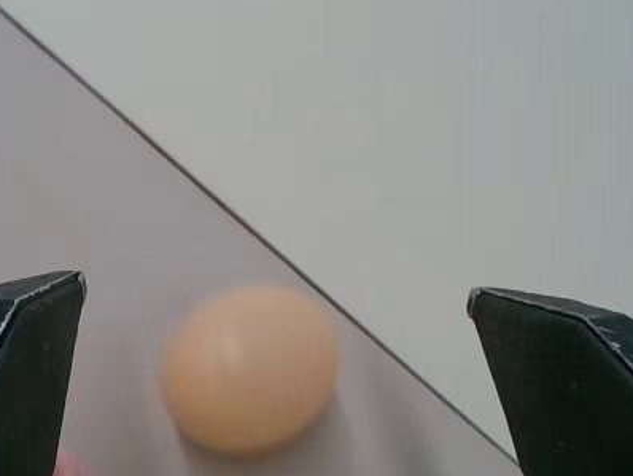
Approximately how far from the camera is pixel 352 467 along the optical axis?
16.3cm

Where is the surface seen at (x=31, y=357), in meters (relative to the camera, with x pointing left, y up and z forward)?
(0.034, -0.014, 0.070)

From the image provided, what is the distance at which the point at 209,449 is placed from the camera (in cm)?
15.1

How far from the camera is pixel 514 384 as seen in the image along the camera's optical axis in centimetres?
9.3

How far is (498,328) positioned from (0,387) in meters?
0.07

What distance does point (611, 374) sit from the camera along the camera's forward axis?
7.2cm

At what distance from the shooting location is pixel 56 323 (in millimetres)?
82

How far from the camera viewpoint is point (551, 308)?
0.08 m

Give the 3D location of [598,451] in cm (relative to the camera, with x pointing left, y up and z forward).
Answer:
(-3.2, -2.4, 7.4)

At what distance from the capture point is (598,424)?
2.91 inches

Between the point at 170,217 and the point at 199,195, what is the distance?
15 mm

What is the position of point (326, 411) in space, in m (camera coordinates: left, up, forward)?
(-0.003, -0.047, 0.171)

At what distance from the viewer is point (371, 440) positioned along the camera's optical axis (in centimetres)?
17.0

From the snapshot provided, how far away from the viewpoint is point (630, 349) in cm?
7.3
